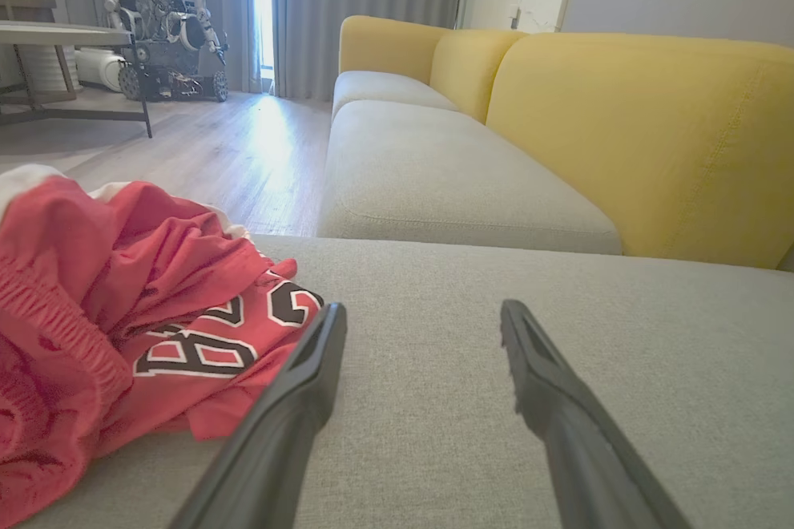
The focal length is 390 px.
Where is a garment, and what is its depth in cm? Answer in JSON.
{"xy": [68, 327], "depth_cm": 15.5}
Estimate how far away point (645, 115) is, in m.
0.756
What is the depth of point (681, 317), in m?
0.390
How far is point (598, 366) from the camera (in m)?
0.311
